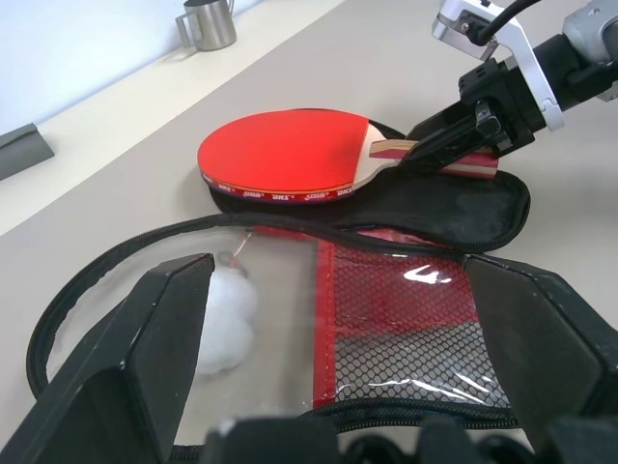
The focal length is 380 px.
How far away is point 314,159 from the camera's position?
0.303 meters

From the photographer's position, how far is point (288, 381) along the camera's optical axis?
20.6 centimetres

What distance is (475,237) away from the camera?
23.5cm

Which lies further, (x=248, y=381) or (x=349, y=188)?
(x=349, y=188)

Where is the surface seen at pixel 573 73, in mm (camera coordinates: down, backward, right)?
(-98, -222, 160)

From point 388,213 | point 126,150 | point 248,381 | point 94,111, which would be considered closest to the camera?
point 248,381

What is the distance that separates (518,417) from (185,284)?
0.246 ft

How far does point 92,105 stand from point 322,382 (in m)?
0.568

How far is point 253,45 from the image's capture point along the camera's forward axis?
24.05 inches

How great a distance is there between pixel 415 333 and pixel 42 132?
0.563 meters

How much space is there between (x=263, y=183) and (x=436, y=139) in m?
0.131

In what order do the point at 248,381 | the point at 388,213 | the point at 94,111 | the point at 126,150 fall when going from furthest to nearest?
1. the point at 94,111
2. the point at 126,150
3. the point at 388,213
4. the point at 248,381

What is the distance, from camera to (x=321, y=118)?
352 mm

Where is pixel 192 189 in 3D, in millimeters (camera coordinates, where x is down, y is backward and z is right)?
(-41, -340, -104)

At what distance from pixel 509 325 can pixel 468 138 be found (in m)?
0.204

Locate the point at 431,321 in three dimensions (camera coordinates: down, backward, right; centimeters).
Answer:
(4.7, -20.8, 6.8)

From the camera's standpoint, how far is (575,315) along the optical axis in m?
0.065

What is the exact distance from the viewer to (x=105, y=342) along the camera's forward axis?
0.201 ft

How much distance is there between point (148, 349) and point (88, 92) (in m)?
0.658

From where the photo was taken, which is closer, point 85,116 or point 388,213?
point 388,213

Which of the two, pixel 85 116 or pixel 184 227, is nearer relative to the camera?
pixel 184 227

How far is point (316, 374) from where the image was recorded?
0.177 metres

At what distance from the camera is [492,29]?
8.34 inches
